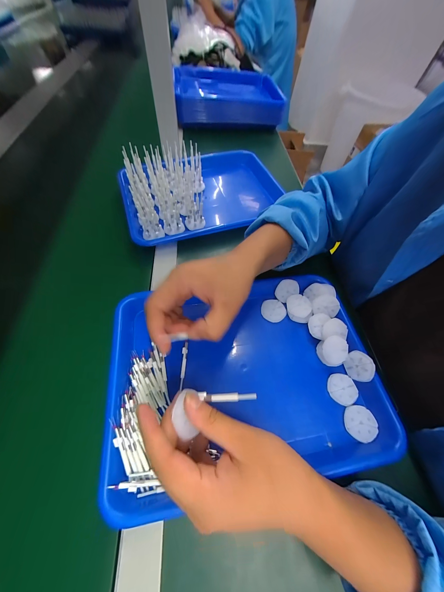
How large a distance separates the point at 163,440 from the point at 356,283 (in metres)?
0.35

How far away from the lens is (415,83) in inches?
66.55

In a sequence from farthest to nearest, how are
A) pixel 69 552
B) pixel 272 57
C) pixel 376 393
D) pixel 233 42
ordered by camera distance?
pixel 272 57 → pixel 233 42 → pixel 69 552 → pixel 376 393

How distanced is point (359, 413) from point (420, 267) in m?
0.18

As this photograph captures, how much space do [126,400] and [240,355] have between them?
159mm

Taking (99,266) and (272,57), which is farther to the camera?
(272,57)

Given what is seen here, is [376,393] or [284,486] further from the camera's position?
[376,393]

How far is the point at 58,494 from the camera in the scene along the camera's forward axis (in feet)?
1.81

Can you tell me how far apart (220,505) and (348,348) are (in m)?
0.24

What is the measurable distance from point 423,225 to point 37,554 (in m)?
0.92

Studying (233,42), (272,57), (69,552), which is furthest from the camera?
(272,57)

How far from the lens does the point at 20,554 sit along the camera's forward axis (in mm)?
451

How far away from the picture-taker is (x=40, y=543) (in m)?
0.48

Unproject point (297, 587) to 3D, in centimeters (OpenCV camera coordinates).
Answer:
(7.2, 28.1, 20.3)

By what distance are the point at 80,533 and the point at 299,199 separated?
91.1 centimetres

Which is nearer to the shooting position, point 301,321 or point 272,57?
point 301,321

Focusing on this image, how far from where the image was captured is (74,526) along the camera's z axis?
53.0 centimetres

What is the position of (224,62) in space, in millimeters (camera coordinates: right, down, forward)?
(13, -1038, 937)

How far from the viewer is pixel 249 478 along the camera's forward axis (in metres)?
0.15

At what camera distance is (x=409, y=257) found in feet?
0.74

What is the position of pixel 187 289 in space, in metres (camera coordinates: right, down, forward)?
(-0.035, -0.006, 0.212)

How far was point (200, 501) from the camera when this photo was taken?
0.14 metres

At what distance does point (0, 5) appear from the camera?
1.10 metres
